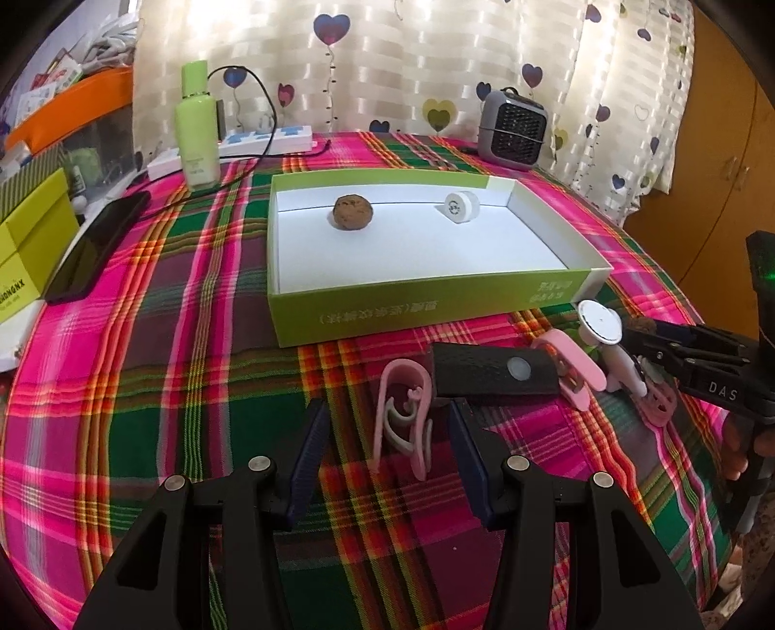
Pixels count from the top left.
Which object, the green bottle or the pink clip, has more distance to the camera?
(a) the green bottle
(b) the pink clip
a
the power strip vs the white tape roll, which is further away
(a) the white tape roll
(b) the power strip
b
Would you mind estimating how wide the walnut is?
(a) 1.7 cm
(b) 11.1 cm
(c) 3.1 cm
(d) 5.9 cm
c
